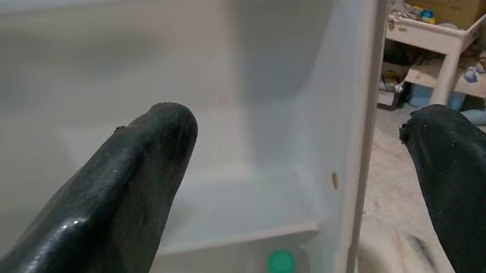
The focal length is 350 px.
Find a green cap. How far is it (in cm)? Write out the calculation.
Position in the image: (282, 264)
Opposite edges: (267, 265), (295, 265)
Span in the image = 295 − 267 = 28 px
Actual span ≈ 3.0 cm
Depth = focal length × actual span ÷ span in the image = 350 × 3.0 ÷ 28 = 37.5 cm
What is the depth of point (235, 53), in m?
0.250
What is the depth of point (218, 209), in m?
0.301
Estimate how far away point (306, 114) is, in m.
0.268
